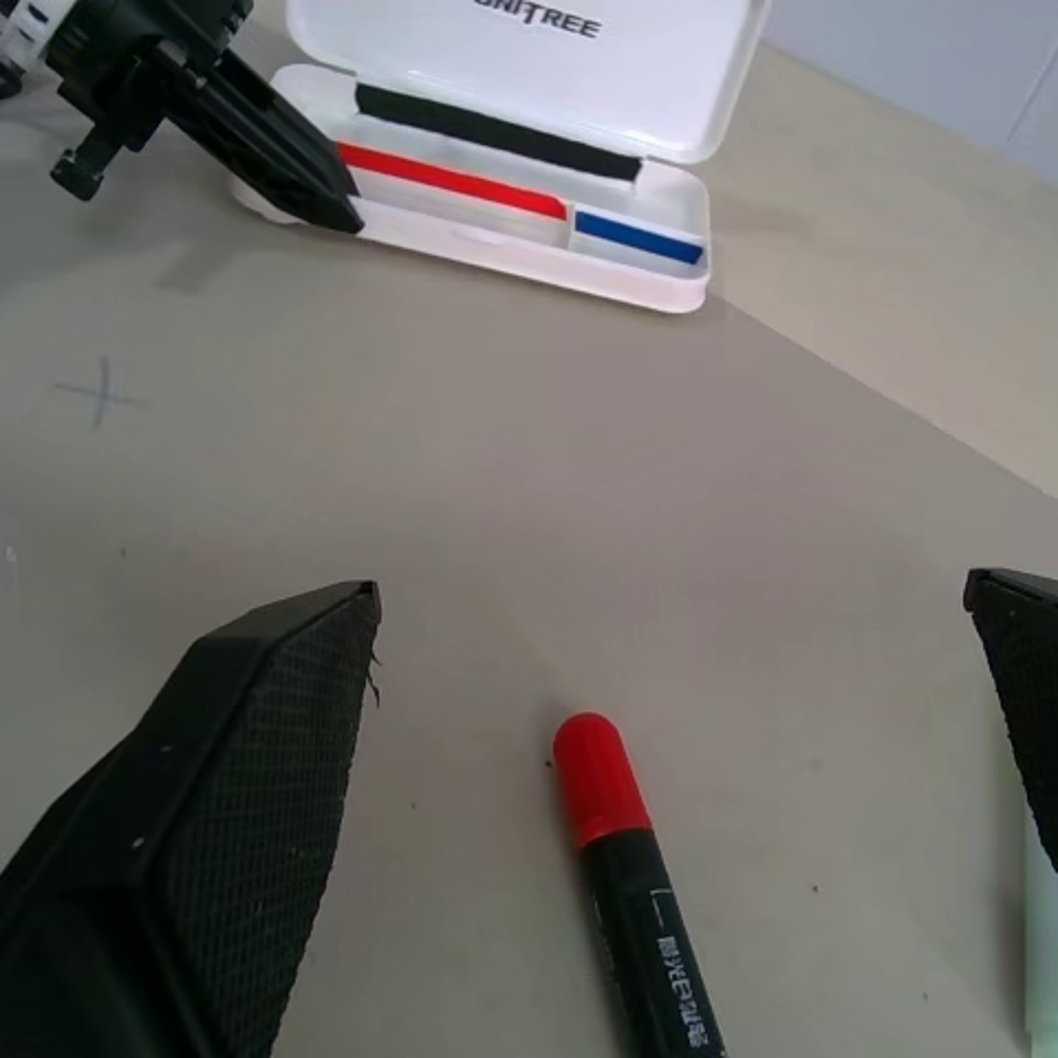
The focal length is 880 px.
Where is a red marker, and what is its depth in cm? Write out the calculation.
Position in the image: (631, 880)
Endpoints: (593, 904), (668, 880)
Apparent size = √((668 - 593)² + (904 - 880)²) = 79 px
Actual size ≈ 1.7 cm
Depth = focal length · actual size / apparent size = 880 · 1.7 / 79 = 18.9 cm
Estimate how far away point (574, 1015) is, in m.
0.178
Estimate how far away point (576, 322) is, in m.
0.352
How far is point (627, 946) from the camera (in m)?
0.175
